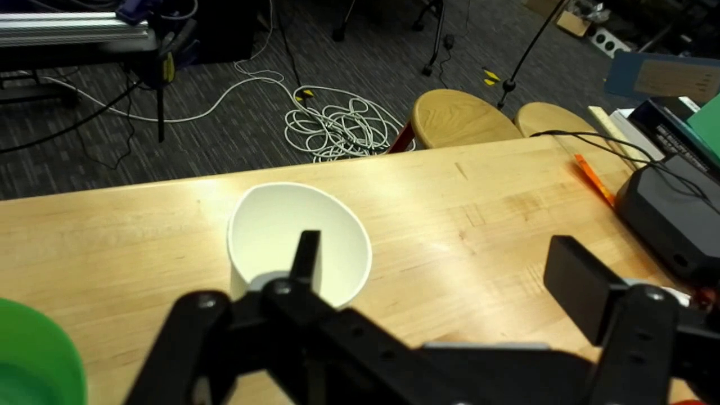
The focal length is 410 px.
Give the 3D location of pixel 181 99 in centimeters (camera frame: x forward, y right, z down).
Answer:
(178.7, -77.5, -44.6)

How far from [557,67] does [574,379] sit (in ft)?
12.416

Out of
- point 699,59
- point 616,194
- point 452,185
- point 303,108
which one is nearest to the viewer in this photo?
point 452,185

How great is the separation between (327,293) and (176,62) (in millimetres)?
598

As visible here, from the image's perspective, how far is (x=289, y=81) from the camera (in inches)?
83.95

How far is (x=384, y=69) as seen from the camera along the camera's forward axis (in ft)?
8.226

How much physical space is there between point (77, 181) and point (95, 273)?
53.58 inches

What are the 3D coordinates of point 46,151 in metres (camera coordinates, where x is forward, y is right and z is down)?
(1.403, -1.065, -0.176)

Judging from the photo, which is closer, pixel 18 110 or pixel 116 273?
pixel 116 273

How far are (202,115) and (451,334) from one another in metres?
1.698

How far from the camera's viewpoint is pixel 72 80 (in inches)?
62.60

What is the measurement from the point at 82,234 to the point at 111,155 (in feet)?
4.631

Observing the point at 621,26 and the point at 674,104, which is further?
the point at 621,26

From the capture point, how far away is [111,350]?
24.1 centimetres

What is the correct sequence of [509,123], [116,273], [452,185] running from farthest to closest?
[509,123], [452,185], [116,273]

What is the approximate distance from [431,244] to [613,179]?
1.088 feet

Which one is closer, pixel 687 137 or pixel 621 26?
pixel 687 137

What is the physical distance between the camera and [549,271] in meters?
0.159

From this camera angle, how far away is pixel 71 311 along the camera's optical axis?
0.246 metres

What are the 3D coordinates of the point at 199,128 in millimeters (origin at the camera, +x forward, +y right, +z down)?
(1721, -671, -310)

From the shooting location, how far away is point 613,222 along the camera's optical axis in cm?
49.2

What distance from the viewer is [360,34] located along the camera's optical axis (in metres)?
2.665

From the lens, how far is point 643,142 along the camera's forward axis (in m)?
0.619
